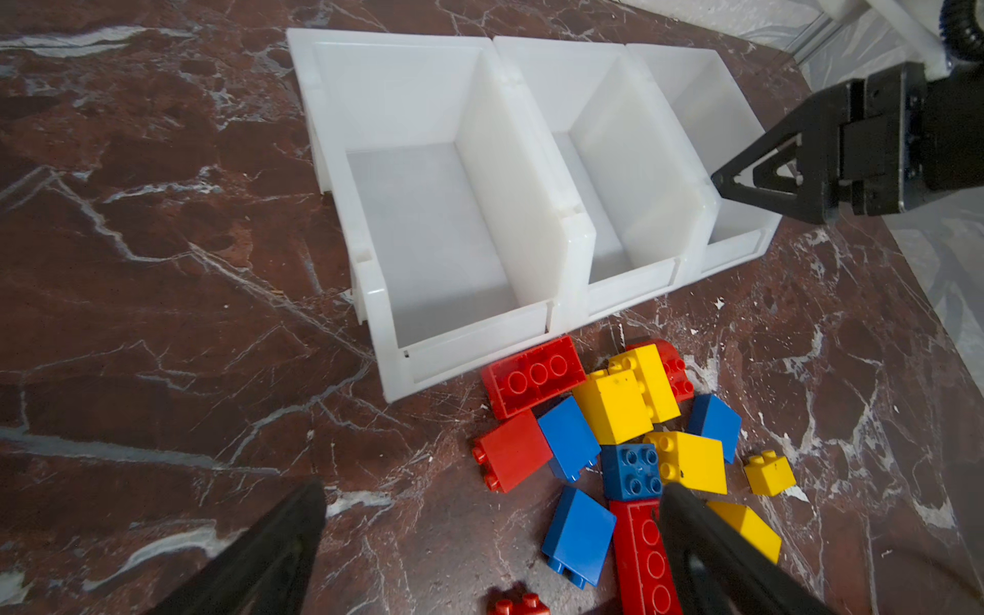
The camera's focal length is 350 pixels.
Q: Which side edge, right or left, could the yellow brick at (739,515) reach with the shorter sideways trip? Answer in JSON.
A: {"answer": "right"}
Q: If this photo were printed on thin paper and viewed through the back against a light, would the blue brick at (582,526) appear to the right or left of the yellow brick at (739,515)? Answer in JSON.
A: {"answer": "right"}
